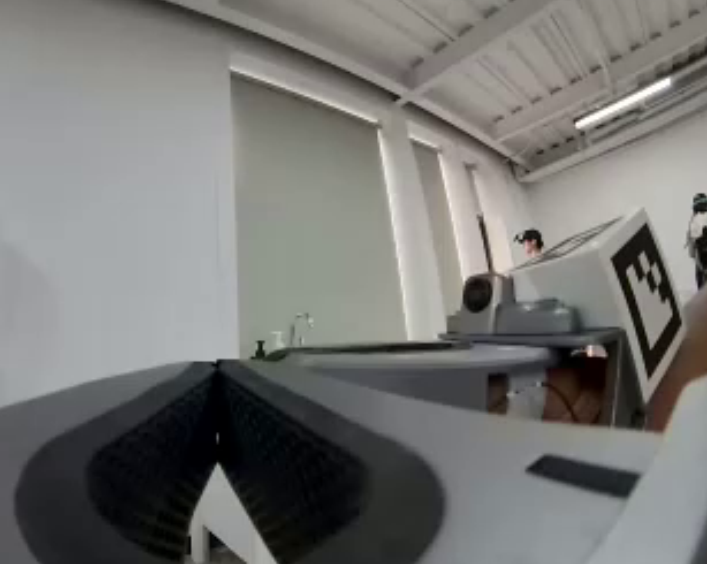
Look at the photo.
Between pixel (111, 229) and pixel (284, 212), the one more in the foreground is pixel (111, 229).
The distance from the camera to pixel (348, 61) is 7.4 feet.
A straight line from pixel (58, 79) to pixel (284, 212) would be 4.6 feet long.
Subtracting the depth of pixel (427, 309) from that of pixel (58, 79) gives -5.8 feet.
